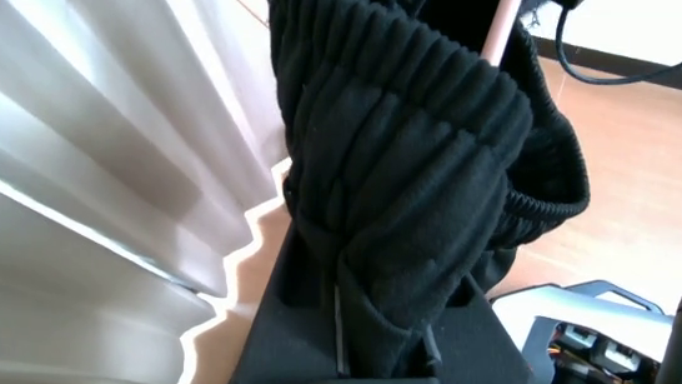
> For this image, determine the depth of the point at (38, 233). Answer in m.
Around 0.657 m
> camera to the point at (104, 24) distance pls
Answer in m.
Around 0.656 m
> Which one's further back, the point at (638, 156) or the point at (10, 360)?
The point at (638, 156)
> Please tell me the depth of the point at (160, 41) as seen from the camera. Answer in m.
Around 0.753 m
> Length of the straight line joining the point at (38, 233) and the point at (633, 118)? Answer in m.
Around 1.820 m
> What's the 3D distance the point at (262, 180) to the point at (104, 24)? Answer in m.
Around 0.728 m
